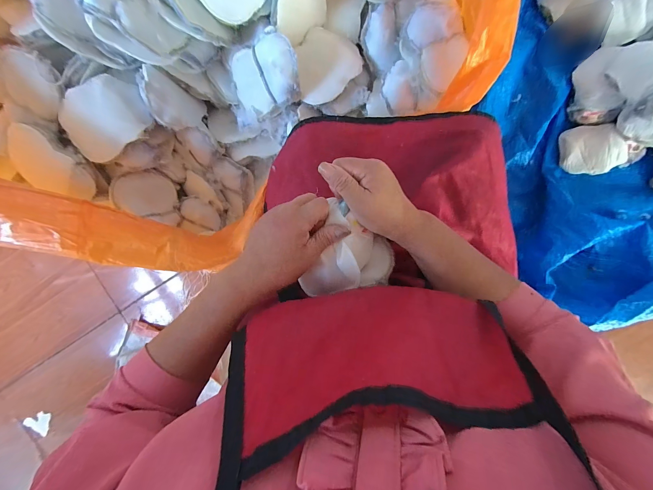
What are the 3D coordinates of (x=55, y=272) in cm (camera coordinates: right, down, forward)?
(-95.3, 9.8, 97.8)

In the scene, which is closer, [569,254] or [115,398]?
[115,398]

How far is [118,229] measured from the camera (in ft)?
1.762

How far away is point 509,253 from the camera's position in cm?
44.4

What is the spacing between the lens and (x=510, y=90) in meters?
0.714

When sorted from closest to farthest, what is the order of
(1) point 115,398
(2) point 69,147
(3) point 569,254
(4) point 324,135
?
(1) point 115,398, (4) point 324,135, (2) point 69,147, (3) point 569,254

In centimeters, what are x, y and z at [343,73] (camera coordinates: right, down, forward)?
(3.8, -37.2, 60.4)

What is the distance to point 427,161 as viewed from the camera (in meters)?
0.469

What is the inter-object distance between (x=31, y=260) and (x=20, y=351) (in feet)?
1.045

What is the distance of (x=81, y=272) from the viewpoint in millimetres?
960

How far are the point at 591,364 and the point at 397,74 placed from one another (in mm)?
593

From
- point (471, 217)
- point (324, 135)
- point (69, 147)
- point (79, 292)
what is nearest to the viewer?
point (471, 217)

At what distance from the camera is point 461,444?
0.532 ft

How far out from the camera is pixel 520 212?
75.7 centimetres

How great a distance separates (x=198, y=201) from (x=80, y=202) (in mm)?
268

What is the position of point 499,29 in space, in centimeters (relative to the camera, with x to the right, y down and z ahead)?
(27.7, -34.4, 44.4)

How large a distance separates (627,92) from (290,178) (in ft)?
2.541

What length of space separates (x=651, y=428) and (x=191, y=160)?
878 millimetres

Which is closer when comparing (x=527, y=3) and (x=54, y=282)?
(x=527, y=3)

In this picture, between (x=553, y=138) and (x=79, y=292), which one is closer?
(x=553, y=138)

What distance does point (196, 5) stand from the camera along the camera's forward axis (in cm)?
52.0

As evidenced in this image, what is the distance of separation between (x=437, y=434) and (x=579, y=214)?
2.541 feet

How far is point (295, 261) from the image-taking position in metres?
0.289
